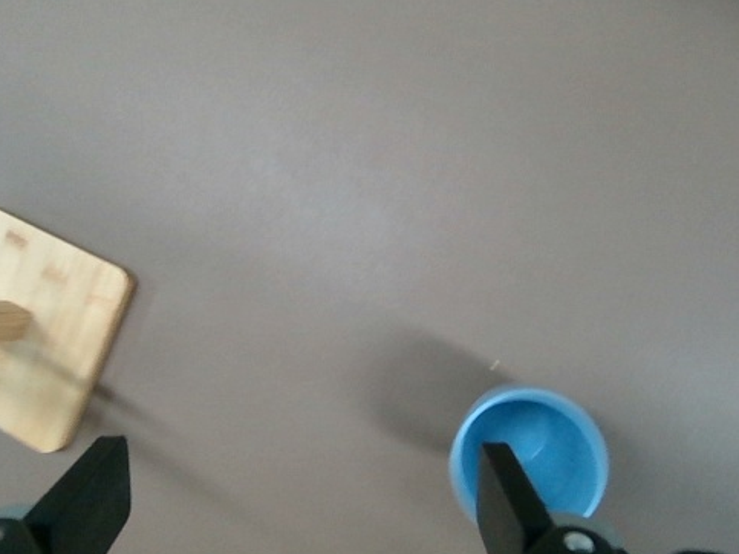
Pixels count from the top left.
The camera depth at the cup near (530,449) is 421 millimetres.
The camera depth at point (144,185) is 472 millimetres.
The camera depth at point (28,273) is 474 millimetres.
